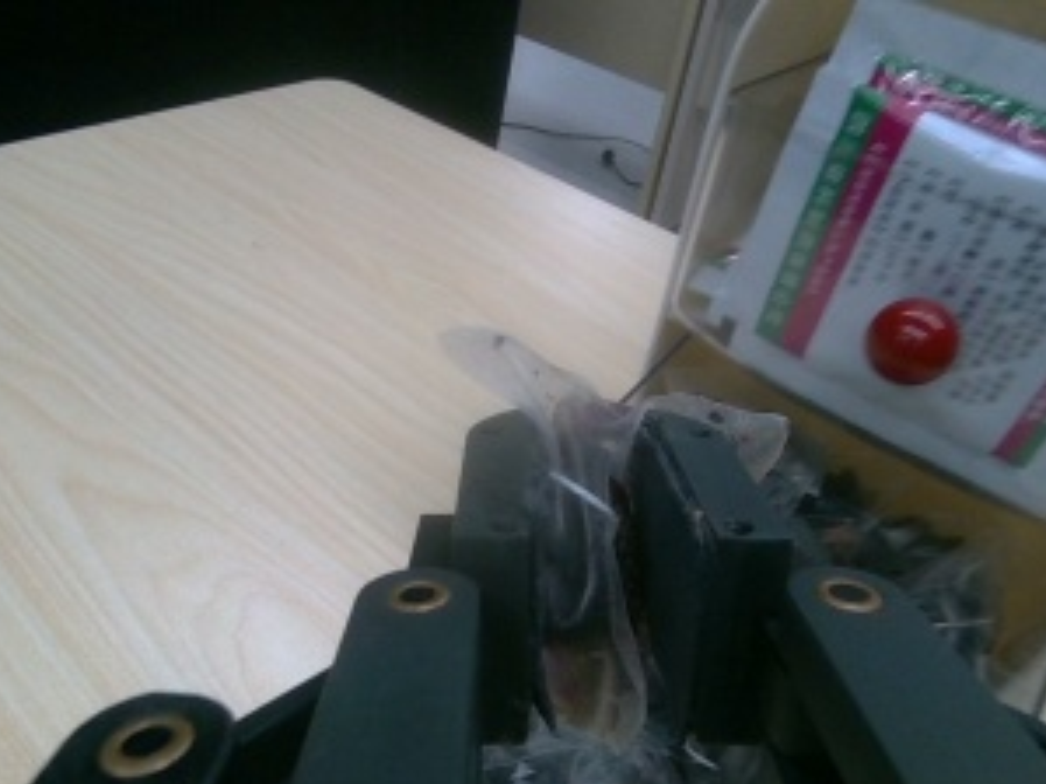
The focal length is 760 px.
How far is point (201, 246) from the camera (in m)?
0.392
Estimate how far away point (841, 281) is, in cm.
16.2
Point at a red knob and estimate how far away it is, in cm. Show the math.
Location: (914, 337)
Opposite edges: (882, 310), (944, 372)
Size in the image = √((944 - 882)² + (372 - 310)²) = 88 px
Actual size ≈ 1.7 cm
Depth = focal length × actual size / size in the image = 760 × 1.7 / 88 = 14.7 cm
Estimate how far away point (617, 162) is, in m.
1.990
